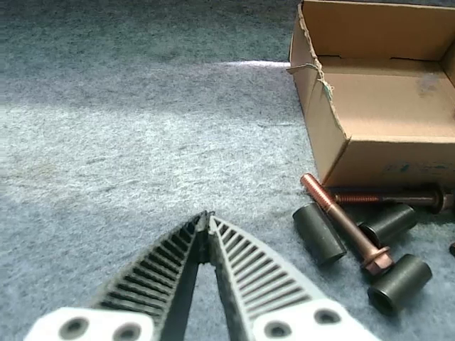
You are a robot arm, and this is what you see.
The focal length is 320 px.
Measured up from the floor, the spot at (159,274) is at 9.1 centimeters.
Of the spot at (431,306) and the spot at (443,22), the spot at (431,306) is lower.
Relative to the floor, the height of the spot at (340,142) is 4.5 centimeters.
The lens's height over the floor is 18.5 centimeters.
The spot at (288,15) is 0.0 centimeters above the floor.
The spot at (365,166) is 2.9 centimeters above the floor.
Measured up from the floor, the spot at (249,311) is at 10.2 centimeters.
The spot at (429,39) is 2.4 centimeters above the floor.
